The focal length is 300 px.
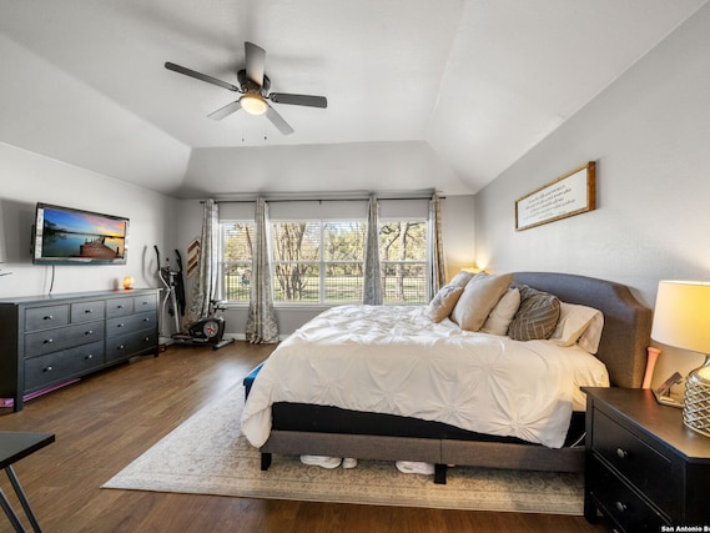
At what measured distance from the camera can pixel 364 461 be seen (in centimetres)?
186

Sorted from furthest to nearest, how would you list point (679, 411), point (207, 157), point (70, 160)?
1. point (207, 157)
2. point (70, 160)
3. point (679, 411)

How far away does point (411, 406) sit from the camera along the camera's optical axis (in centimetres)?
163

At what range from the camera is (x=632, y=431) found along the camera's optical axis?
115cm

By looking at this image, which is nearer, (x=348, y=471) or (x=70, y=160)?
(x=348, y=471)

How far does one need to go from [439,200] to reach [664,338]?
3.74m

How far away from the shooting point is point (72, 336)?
3127 millimetres

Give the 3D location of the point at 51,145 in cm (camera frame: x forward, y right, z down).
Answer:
(325, -311, -125)

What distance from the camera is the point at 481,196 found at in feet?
14.2

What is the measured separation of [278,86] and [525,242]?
2813mm

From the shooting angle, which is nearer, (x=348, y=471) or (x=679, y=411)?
(x=679, y=411)

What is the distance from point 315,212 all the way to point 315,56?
2.69 metres

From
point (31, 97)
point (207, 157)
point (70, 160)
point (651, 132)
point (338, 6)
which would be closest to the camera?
point (651, 132)

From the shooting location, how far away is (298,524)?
4.76ft

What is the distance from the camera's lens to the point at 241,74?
2356 mm

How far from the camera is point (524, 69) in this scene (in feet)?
6.72

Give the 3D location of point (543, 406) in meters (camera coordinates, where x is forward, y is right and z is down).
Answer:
(1.53, 1.00, 0.74)

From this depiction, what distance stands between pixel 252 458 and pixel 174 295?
3855 mm

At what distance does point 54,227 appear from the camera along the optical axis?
10.8 feet

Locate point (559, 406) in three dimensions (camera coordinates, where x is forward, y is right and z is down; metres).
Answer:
(1.53, 1.09, 0.74)

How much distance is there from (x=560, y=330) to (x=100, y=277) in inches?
198

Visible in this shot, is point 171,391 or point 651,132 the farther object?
point 171,391

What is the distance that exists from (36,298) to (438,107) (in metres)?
4.26
